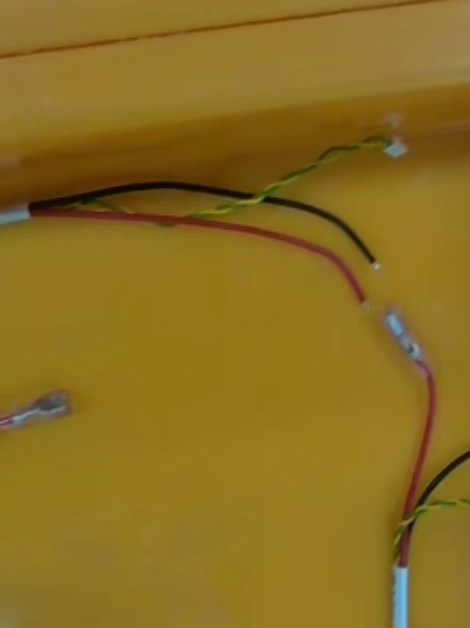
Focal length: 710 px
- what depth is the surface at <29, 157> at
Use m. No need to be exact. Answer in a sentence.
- The surface at <29, 157> appears at a camera distance of 0.15 meters.
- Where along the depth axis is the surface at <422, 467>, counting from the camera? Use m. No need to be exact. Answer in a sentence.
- Seen from the camera, the surface at <422, 467> lies at a depth of 0.22 meters.
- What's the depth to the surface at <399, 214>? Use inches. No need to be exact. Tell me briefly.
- The depth of the surface at <399, 214> is 8 inches.
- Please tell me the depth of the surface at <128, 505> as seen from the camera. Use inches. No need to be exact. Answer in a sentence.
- The camera sees the surface at <128, 505> at a depth of 8 inches.
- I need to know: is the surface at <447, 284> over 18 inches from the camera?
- No.
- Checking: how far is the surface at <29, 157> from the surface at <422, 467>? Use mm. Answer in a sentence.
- In the real scene, the surface at <29, 157> and the surface at <422, 467> are separated by 145 millimeters, point to point.
